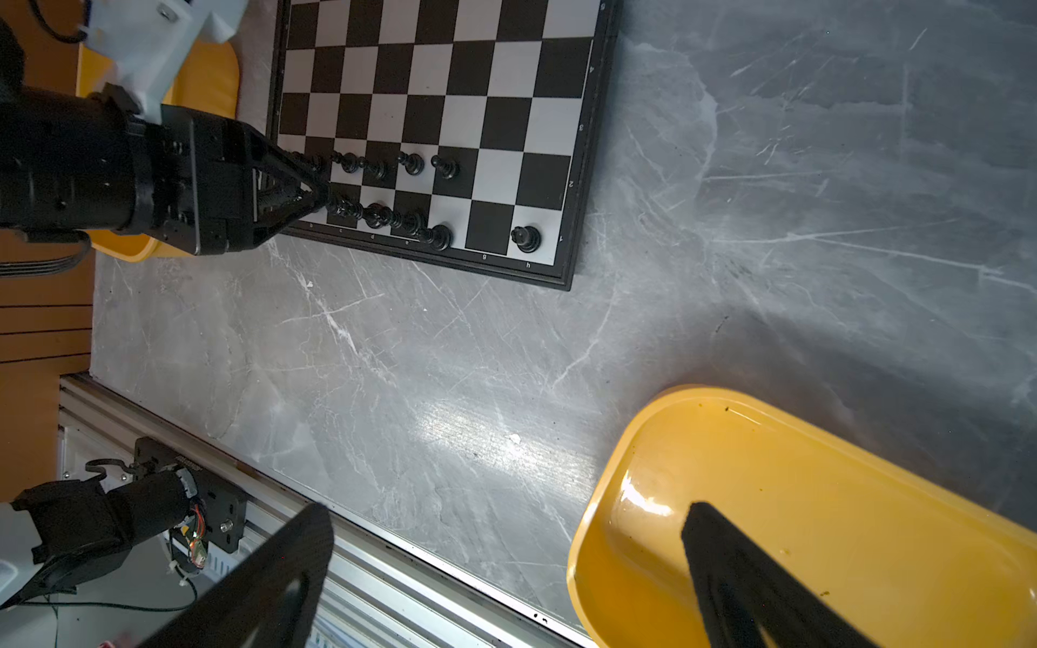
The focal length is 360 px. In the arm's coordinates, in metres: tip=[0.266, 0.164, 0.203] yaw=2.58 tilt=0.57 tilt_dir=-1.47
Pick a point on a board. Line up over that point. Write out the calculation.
Board: pixel (473, 82)
Going straight down, the gripper lands at: (595, 377)
Error right in the picture ≈ -0.088 m
Error up in the picture ≈ 0.209 m
Picture right, in the arm's axes = (cos(yaw), sin(yaw)) = (cos(2.58), sin(2.58)) = (-0.846, 0.533)
Picture up, in the arm's axes = (-sin(yaw), cos(yaw)) = (-0.533, -0.846)
Move = error right × picture right + error up × picture up = -0.088 × (-0.846, 0.533) + 0.209 × (-0.533, -0.846) = (-0.037, -0.224) m
New position = tip + move = (0.266, 0.164) + (-0.037, -0.224) = (0.229, -0.060) m
Distance to move = √((-0.037)² + (-0.224)²) = 0.227 m
Lined up to begin with (within 0.02 m)? 0.227 ≥ 0.02, so no
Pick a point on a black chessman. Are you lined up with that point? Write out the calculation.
Black chessman: pixel (412, 160)
Going straight down, the gripper lands at: (595, 377)
Error right in the picture ≈ -0.137 m
Error up in the picture ≈ 0.157 m
Picture right, in the arm's axes = (cos(yaw), sin(yaw)) = (cos(2.58), sin(2.58)) = (-0.846, 0.533)
Picture up, in the arm's axes = (-sin(yaw), cos(yaw)) = (-0.533, -0.846)
Move = error right × picture right + error up × picture up = -0.137 × (-0.846, 0.533) + 0.157 × (-0.533, -0.846) = (0.032, -0.206) m
New position = tip + move = (0.266, 0.164) + (0.032, -0.206) = (0.298, -0.042) m
Distance to move = √(0.032² + (-0.206)²) = 0.208 m
Lined up (within 0.02 m)? 0.208 ≥ 0.02, so no
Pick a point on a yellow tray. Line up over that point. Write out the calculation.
Yellow tray: pixel (920, 565)
Going straight down, the gripper lands at: (595, 377)
Error right in the picture ≈ 0.184 m
Error up in the picture ≈ -0.089 m
Picture right, in the arm's axes = (cos(yaw), sin(yaw)) = (cos(2.58), sin(2.58)) = (-0.846, 0.533)
Picture up, in the arm's axes = (-sin(yaw), cos(yaw)) = (-0.533, -0.846)
Move = error right × picture right + error up × picture up = 0.184 × (-0.846, 0.533) + (-0.089) × (-0.533, -0.846) = (-0.108, 0.173) m
New position = tip + move = (0.266, 0.164) + (-0.108, 0.173) = (0.158, 0.337) m
Distance to move = √((-0.108)² + 0.173²) = 0.204 m
Lined up to begin with (within 0.02 m)? 0.204 ≥ 0.02, so no
